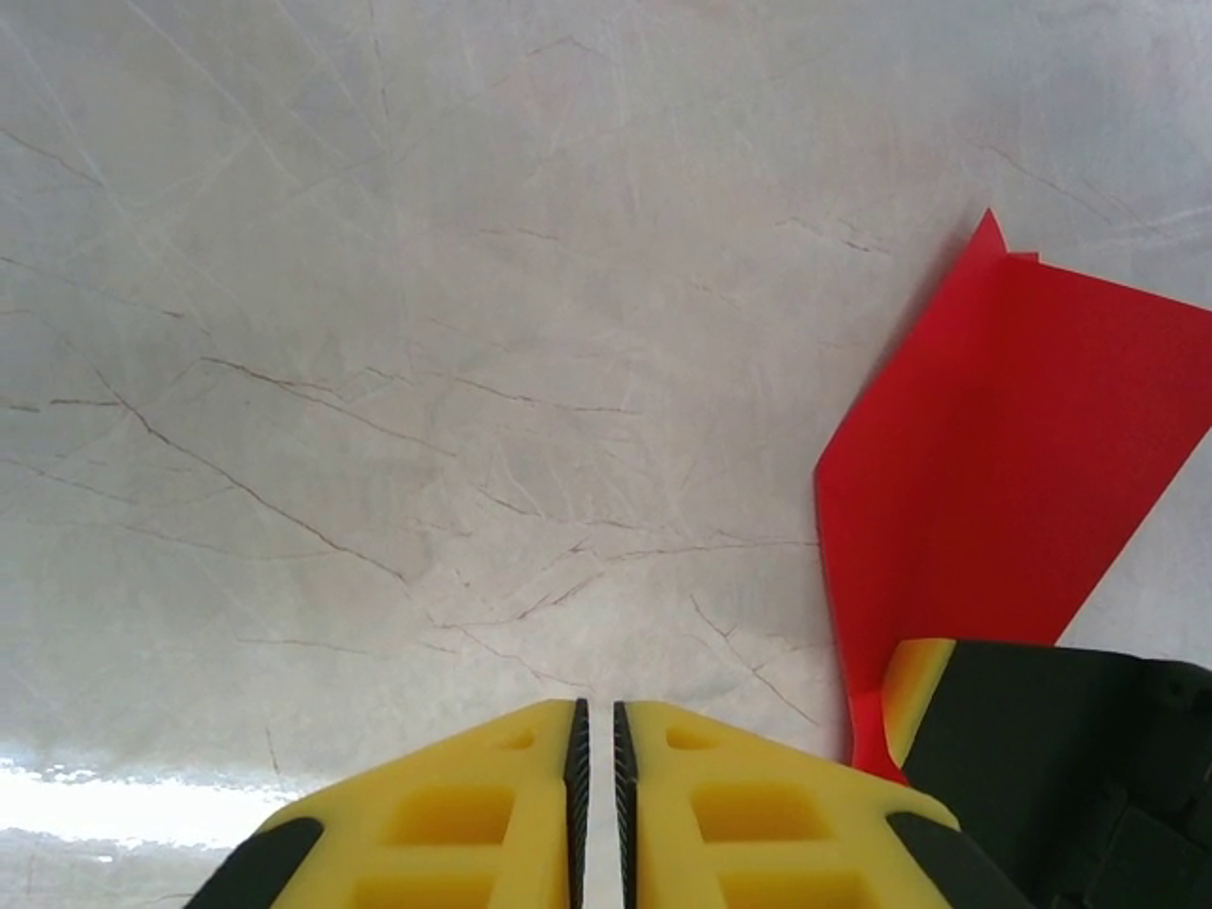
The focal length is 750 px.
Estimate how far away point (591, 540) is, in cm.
17.0
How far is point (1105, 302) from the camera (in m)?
0.205
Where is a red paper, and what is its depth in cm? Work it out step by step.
Pixel: (998, 463)
Edges: (845, 684), (1122, 286)
Span in the image = √((1122 - 845)² + (684 - 286)²) = 485 px
Real span ≈ 13.4 cm
Distance from the camera = focal length × real span / span in the image = 750 × 13.4 / 485 = 20.7 cm
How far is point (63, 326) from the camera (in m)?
0.122
